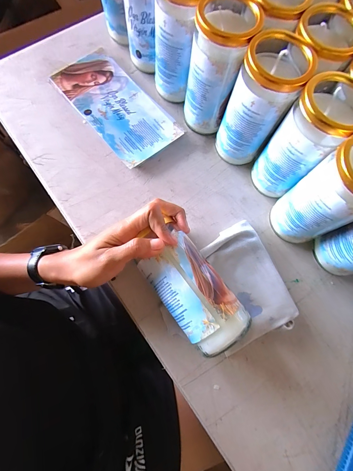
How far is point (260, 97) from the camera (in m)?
0.252
